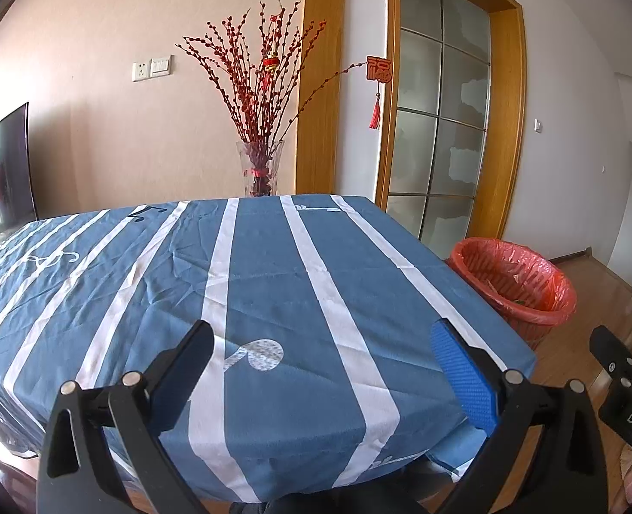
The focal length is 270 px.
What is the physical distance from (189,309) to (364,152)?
997 millimetres

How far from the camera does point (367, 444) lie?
174 mm

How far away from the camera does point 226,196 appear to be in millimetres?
1024

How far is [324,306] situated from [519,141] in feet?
5.628

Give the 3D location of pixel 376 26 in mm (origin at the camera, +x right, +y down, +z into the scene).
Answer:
(250, -976, 776)

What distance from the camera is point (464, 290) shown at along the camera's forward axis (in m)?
0.325

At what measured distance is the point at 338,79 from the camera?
2.831ft

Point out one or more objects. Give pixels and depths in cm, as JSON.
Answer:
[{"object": "table", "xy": [256, 296], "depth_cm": 30.1}]

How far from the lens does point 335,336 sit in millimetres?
252

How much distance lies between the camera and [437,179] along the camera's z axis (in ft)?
4.997

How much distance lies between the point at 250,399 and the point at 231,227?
35.9 cm

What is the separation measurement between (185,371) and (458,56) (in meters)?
1.914

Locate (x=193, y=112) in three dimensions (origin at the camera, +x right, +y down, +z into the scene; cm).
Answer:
(-47.4, -55.2, 82.7)

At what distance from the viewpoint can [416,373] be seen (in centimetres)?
21.0

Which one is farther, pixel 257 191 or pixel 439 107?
pixel 439 107

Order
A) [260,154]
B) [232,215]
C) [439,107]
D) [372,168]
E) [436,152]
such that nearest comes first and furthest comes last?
[232,215], [260,154], [372,168], [439,107], [436,152]

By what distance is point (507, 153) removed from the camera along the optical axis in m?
1.266

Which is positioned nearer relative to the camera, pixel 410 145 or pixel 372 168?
pixel 372 168
